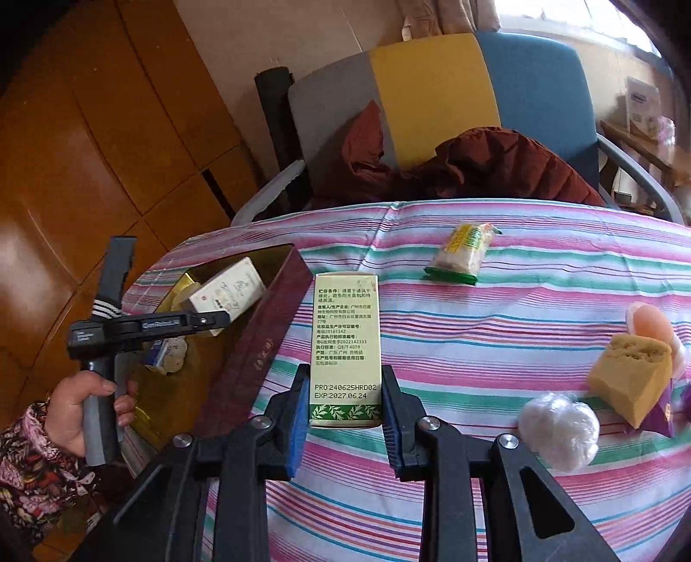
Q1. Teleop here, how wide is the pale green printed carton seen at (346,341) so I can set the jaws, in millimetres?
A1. roughly 29 millimetres

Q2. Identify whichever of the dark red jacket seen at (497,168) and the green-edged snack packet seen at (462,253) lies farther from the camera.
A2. The dark red jacket, I'd say.

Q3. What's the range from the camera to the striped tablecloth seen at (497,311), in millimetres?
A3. 218 millimetres.

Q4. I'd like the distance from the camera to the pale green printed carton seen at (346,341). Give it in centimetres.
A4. Depth: 11.0 centimetres.

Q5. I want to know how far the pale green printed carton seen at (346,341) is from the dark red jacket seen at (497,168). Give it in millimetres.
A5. Around 527 millimetres, point to point.

